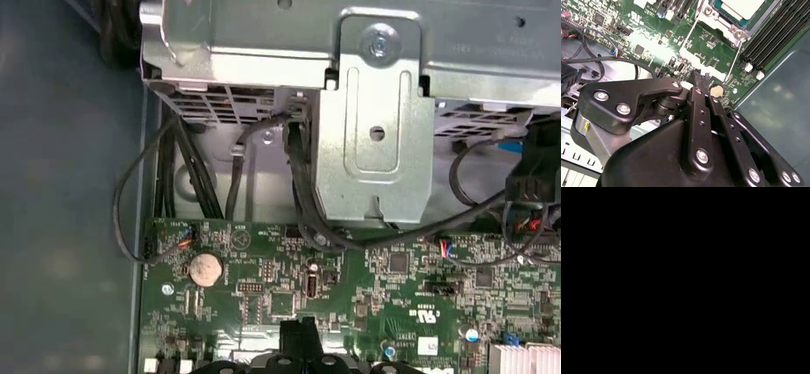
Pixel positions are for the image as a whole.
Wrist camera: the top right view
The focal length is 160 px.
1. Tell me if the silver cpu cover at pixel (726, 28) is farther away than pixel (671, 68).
no
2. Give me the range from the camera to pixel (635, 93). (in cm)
about 8.4 centimeters
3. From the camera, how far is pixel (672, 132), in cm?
about 7.7 centimeters
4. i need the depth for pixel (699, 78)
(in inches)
about 6.0 inches
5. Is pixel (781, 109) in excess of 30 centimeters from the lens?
no
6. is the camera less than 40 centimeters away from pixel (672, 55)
yes
